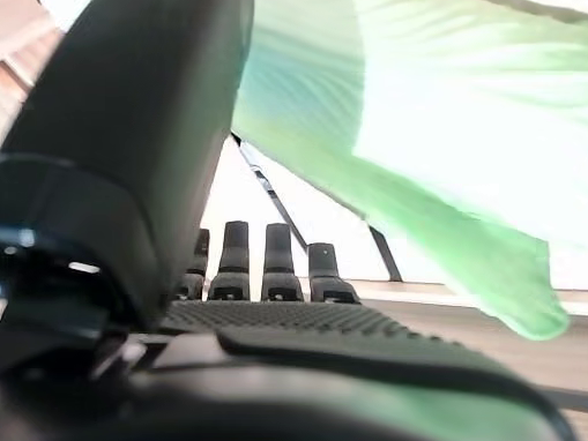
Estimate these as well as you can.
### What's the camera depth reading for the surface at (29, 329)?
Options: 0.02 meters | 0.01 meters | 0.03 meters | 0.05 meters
0.05 meters

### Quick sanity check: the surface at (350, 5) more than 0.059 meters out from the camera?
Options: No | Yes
Yes

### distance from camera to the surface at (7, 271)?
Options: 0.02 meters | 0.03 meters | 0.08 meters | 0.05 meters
0.05 meters

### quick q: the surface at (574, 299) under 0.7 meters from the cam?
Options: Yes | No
Yes

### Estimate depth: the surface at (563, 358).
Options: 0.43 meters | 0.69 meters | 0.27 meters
0.27 meters

